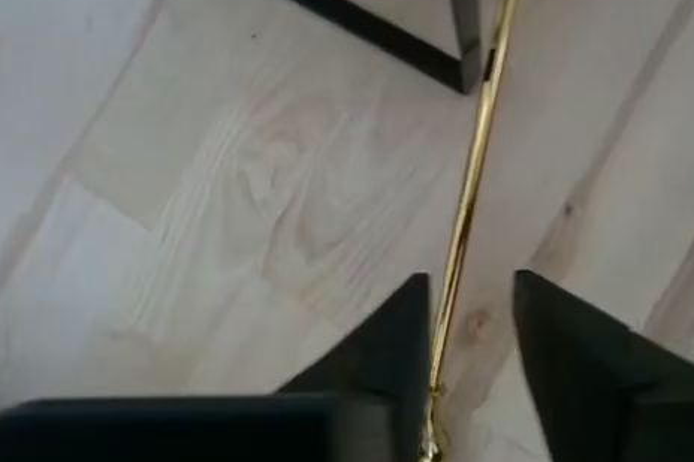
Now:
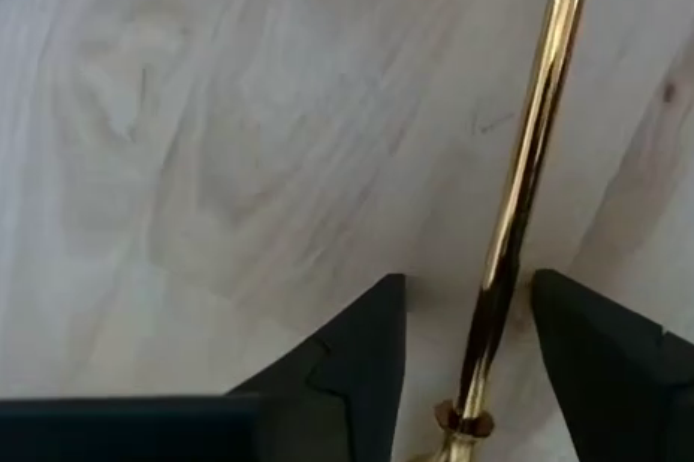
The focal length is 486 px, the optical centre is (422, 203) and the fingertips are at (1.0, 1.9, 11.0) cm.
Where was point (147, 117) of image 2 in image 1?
[273, 194]
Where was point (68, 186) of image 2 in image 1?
[224, 228]
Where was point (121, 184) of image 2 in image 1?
[253, 230]
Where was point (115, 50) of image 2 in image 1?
[262, 157]
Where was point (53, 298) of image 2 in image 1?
[202, 294]
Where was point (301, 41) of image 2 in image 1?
[361, 163]
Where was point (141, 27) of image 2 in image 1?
[277, 146]
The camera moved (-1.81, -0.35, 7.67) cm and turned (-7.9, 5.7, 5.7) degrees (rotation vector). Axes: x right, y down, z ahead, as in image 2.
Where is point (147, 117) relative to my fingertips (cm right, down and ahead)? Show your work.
In image 1: (273, 194)
Lens distortion: small
With the camera's turn undone = (273, 194) rotated by (7.9, -5.7, -5.7) degrees = (213, 143)
Shift in x = 213 - 147 = 66 px
Pixels from centre = 213 - 422 = -209 px
Depth = (focal length * move right - pixels from centre * move ahead) / shift = (486 * (-1.81) - (-209) * 7.67) / 66 = (-879.66 - (-1603.03)) / 66 = 723.37 / 66 = 11.0 cm
Right of the camera = (x - centre x) * depth / focal length = (147 - 422) * 11.0 / 486 = -6.2 cm
Down from the camera = (y - centre y) * depth / focal length = (117 - 203) * 11.0 / 486 = -1.9 cm
Offset = (right, down, depth) - fingertips = (-6.2, -1.9, 11.0) - (1.0, 1.9, 11.0) = (-7.2, -3.8, 0.0) cm
Is that point where the fingertips would close? no
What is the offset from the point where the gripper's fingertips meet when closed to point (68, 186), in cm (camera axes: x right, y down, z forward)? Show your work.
In image 1: (224, 228)
Lens distortion: small
With the camera's turn undone = (224, 228) rotated by (7.9, -5.7, -5.7) degrees = (165, 184)
Shift in x = 165 - 68 = 97 px
Pixels from centre = 165 - 422 = -257 px
Depth = (focal length * move right - pixels from centre * move ahead) / shift = (486 * (-1.81) - (-257) * 7.67) / 97 = (-879.66 - (-1971.19)) / 97 = 1091.53 / 97 = 11.3 cm
Right of the camera = (x - centre x) * depth / focal length = (68 - 422) * 11.3 / 486 = -8.2 cm
Down from the camera = (y - centre y) * depth / focal length = (186 - 203) * 11.3 / 486 = -0.4 cm
Offset = (right, down, depth) - fingertips = (-8.2, -0.4, 11.3) - (1.0, 1.9, 11.0) = (-9.2, -2.3, 0.3) cm
Is that point where the fingertips would close? no
